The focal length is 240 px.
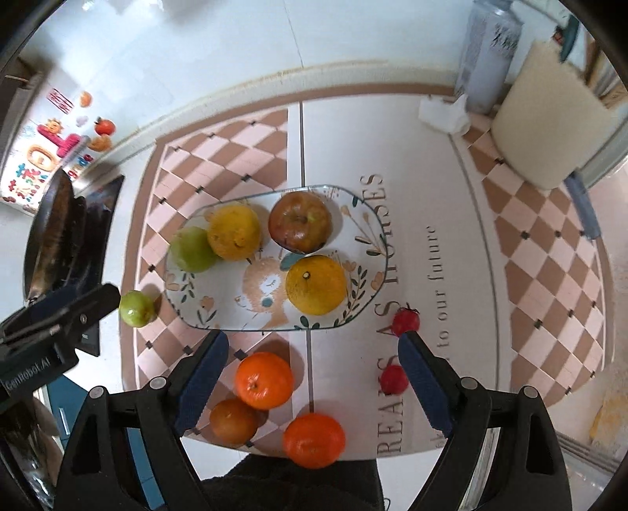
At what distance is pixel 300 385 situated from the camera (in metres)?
0.25

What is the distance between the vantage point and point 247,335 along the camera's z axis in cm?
27.4

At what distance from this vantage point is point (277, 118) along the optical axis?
0.35m

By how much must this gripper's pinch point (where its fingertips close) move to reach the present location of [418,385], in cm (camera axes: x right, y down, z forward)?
(4.4, 1.3, -4.3)

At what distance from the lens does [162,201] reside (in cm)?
35.4

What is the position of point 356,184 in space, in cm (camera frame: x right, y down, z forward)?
(5.7, -10.5, 29.2)

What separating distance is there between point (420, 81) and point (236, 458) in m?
1.59

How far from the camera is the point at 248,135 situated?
1.145ft

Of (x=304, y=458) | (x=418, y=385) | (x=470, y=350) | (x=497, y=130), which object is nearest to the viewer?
(x=418, y=385)

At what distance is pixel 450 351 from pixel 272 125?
16.06 inches

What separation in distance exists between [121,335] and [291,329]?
0.33 metres

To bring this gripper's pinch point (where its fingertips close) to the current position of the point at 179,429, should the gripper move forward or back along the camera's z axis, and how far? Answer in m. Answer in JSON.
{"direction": "back", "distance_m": 0.071}

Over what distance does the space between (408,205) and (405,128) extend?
0.14 m

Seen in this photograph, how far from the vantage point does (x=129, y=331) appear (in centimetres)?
31.1

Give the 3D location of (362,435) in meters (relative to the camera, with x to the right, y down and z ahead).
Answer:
(0.058, 0.191, 0.222)

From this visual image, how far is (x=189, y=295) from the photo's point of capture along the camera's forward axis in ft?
0.94

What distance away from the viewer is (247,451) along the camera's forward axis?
0.782 feet

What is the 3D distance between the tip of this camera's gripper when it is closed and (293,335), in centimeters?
14.3

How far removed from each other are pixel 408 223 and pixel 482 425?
25.0 cm

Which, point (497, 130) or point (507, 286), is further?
point (497, 130)

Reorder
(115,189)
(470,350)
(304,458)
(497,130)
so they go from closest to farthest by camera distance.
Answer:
1. (304,458)
2. (470,350)
3. (497,130)
4. (115,189)

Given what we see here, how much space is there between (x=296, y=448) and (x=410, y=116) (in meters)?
0.46

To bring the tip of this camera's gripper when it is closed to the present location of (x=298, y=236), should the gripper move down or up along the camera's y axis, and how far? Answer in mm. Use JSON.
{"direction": "up", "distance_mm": 66}

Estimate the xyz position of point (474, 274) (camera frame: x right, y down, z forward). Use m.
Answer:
(0.192, 0.009, 0.240)

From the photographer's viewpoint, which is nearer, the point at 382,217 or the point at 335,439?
the point at 335,439

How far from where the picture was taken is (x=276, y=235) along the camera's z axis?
23.2 centimetres

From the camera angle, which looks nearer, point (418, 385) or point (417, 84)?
point (418, 385)
